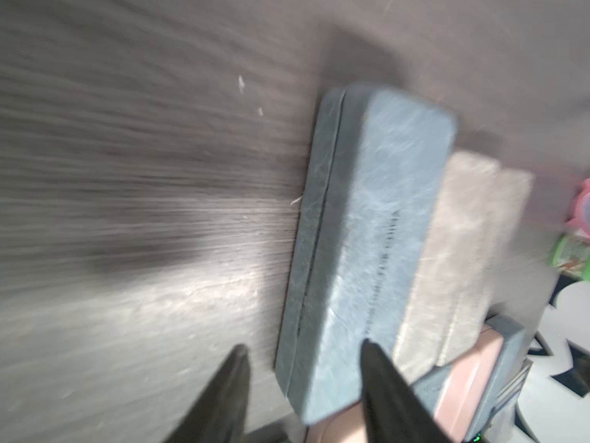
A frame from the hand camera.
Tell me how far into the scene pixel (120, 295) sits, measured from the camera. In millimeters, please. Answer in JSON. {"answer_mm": 102}
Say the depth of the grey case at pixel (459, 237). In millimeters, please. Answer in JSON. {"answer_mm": 164}
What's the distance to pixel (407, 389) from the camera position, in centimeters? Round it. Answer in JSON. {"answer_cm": 7}
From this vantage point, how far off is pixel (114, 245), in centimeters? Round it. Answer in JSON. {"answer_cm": 10}
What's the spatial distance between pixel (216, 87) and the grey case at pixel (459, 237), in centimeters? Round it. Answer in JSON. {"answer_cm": 16}
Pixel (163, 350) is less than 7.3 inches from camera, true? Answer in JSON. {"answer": true}
